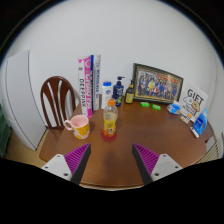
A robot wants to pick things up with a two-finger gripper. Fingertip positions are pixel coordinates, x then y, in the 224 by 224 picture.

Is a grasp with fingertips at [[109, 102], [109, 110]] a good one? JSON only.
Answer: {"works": true}

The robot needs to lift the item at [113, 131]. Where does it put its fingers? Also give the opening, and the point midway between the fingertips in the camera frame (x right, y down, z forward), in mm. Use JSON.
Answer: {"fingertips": [[101, 106], [120, 107]], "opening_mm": 79, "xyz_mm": [-6, -19, 367]}

